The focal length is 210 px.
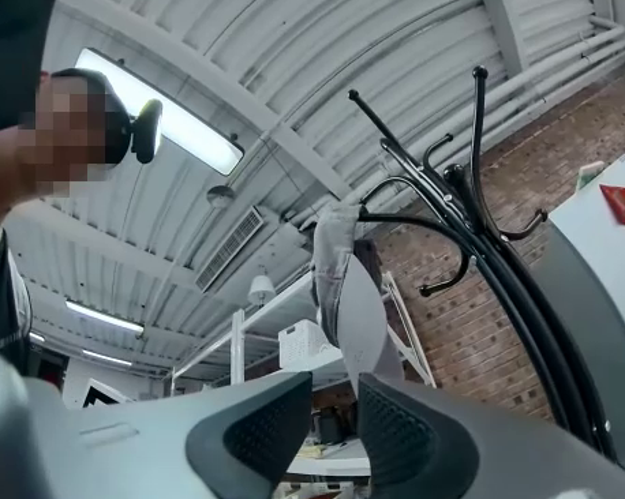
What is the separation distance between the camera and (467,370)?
814mm

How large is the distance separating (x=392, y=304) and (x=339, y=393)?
75.9 cm

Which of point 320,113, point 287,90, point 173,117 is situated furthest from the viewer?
point 320,113

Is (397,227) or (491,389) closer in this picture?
(491,389)

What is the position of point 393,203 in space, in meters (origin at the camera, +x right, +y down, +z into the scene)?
(0.680, -0.400, 1.659)

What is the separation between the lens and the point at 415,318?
117.8cm

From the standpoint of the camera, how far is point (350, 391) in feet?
3.981

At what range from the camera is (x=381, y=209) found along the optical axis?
1567mm

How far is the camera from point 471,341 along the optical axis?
0.871 m

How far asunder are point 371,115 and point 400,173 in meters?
1.197

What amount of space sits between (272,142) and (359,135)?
68.7 cm

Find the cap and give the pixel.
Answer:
[347,295]

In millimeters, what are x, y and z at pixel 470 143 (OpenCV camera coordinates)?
(1133, -823, 1203)

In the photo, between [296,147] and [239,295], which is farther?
[239,295]

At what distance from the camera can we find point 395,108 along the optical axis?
1.393 m

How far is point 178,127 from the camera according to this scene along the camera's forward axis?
996 millimetres

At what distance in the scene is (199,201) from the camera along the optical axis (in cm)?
177.8

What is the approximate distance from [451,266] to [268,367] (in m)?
1.919
